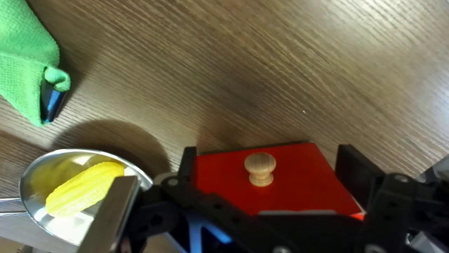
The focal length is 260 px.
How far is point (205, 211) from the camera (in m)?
0.088
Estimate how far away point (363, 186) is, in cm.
13.3
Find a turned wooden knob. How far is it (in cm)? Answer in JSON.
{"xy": [259, 161], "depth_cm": 19.3}
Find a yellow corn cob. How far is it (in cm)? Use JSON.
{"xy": [83, 190], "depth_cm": 24.1}
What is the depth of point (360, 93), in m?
0.222
